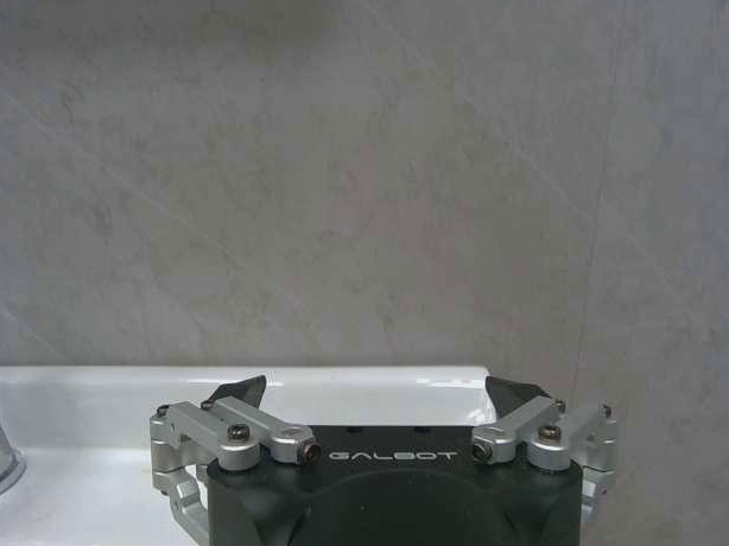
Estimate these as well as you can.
the surface at column 130, row 112 distance from the surface at column 241, row 232: 115mm.
the surface at column 363, row 306 distance from lens: 376mm.
the surface at column 139, row 380 distance from viewpoint: 381mm.
the surface at column 417, row 190 observed depth: 344mm.
